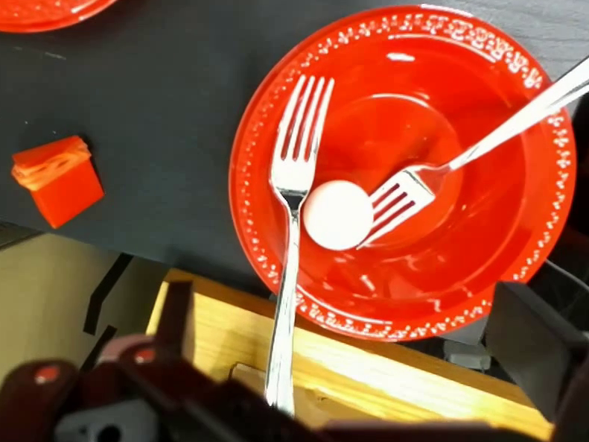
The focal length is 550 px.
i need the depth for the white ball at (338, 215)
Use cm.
The depth is 31.8 cm.
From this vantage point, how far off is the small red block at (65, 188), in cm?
30.7 cm, roughly.
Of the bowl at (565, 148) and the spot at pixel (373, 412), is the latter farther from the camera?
Yes
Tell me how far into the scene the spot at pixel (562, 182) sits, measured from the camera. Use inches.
Roughly 11.7 in from the viewpoint.
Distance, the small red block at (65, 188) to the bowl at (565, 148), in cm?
I'd say 26.8 cm.
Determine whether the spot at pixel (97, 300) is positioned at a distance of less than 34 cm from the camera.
No
